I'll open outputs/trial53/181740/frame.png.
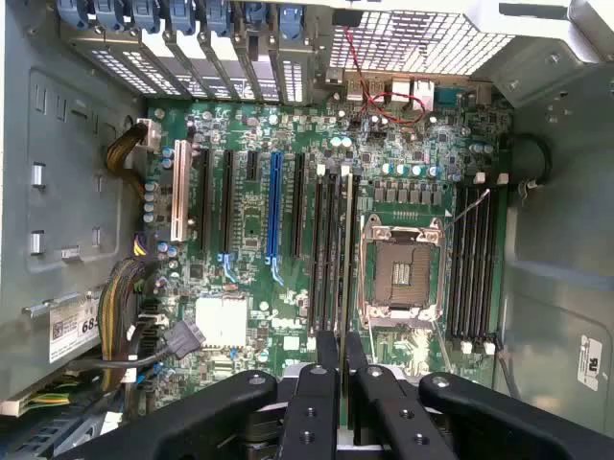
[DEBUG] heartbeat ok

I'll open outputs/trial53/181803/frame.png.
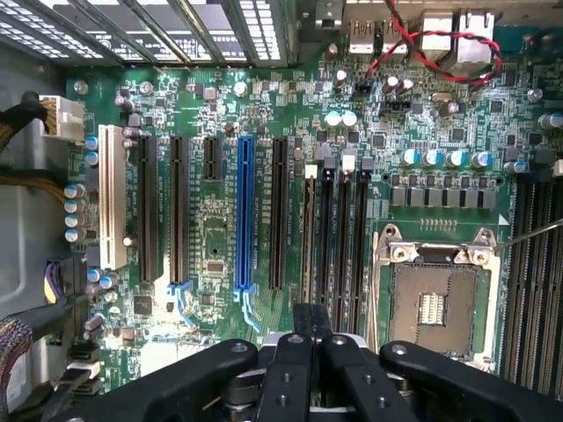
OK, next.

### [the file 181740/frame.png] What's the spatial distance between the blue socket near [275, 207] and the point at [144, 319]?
15.0 centimetres.

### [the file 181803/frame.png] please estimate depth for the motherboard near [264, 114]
20.6 centimetres.

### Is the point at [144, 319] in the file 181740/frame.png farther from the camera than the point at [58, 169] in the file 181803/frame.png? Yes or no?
Yes.

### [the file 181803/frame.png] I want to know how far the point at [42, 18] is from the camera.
15.2 centimetres.

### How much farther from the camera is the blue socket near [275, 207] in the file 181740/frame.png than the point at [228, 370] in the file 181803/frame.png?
22.9 centimetres.

